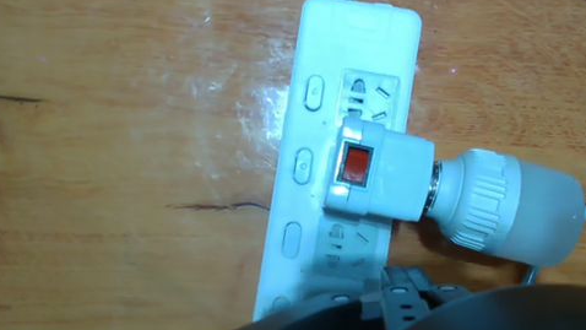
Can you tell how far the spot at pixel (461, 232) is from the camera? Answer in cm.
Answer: It's about 25.4cm away.
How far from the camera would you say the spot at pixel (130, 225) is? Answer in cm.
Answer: It's 34.6cm away.
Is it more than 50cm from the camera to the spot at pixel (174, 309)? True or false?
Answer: false
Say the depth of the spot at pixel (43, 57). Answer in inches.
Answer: It's roughly 13.8in from the lens.
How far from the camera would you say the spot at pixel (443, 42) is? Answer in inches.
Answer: I'd estimate 13.6in.
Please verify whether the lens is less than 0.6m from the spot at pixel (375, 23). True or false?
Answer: true
